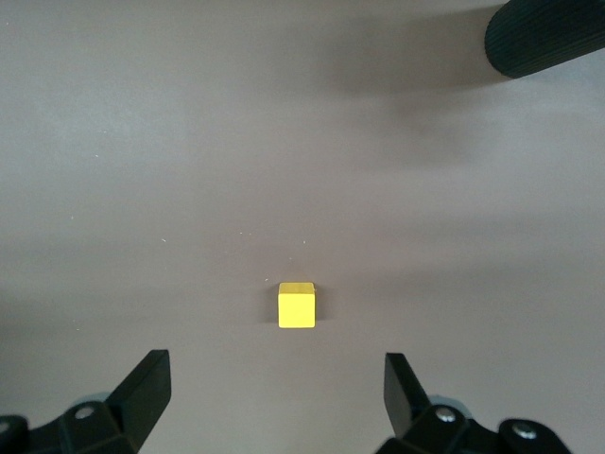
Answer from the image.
Estimate depth: the yellow block at pixel (295, 305).
495 millimetres
I'm checking: the spot at pixel (252, 164) further than 1200 millimetres from the camera?
No
Depth-wise, the spot at pixel (392, 406) or the spot at pixel (320, 108): which comes first?
The spot at pixel (392, 406)
Depth to the spot at pixel (52, 360), please.
554 millimetres
How far back from the lens is the spot at pixel (241, 33)?
471 millimetres
is the spot at pixel (245, 349) closer than 400 millimetres to the camera
No
